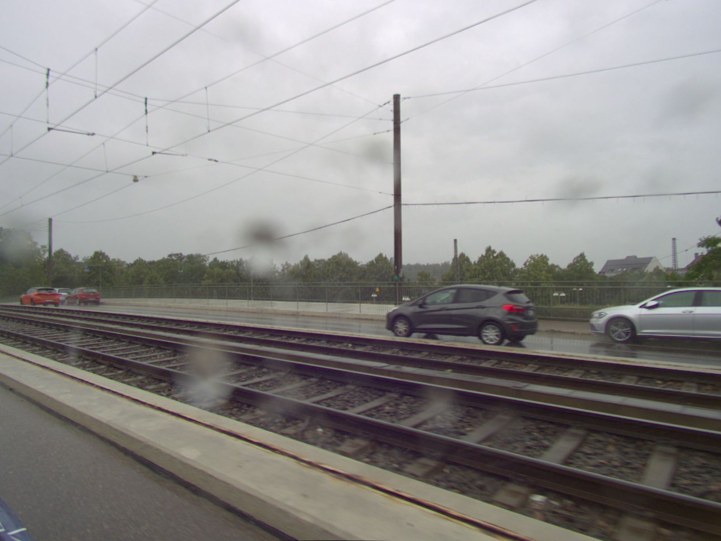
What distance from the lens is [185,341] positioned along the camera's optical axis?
31.9 ft

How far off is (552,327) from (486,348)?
194 centimetres

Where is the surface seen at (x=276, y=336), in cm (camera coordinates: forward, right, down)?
(1149, -218, 166)

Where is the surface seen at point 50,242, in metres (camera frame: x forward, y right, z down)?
(60.64, -43.41, -3.79)

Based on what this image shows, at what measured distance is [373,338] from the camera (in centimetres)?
1058

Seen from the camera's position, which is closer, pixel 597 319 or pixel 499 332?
pixel 499 332

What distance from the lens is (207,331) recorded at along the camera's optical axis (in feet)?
43.0

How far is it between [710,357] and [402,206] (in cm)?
1574

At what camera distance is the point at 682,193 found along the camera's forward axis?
16742 millimetres

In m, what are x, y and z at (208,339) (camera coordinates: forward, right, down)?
(10.73, -3.68, 1.62)

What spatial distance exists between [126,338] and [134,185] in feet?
63.8

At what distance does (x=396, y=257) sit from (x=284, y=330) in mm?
13005

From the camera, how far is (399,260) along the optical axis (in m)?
24.8

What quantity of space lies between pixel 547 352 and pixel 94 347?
9.55 m

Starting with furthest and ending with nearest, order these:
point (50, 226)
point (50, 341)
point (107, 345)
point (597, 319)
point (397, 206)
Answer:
point (50, 226) > point (397, 206) > point (597, 319) > point (50, 341) > point (107, 345)

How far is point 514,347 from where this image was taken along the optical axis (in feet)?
34.1

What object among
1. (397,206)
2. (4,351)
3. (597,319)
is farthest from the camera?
(397,206)

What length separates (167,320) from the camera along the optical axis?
1664 cm

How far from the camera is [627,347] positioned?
1209 centimetres

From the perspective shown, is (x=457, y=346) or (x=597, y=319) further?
(x=597, y=319)

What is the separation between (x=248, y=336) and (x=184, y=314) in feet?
62.2

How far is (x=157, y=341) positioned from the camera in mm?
10416

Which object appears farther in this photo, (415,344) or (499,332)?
(499,332)
